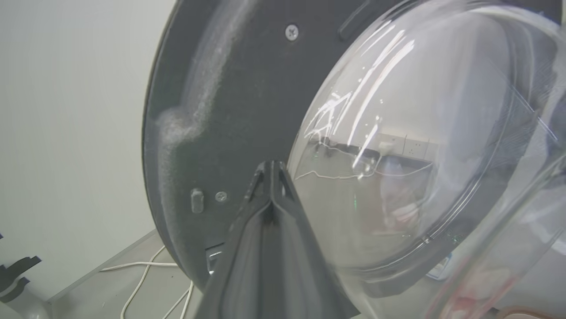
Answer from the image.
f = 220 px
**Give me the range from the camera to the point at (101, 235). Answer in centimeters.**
59.1

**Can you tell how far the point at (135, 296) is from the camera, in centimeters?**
61.2

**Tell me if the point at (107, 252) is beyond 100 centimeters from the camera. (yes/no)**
no

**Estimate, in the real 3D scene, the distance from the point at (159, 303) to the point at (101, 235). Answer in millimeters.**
253

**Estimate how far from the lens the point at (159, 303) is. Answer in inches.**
23.4

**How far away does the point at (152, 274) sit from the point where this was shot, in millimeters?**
682

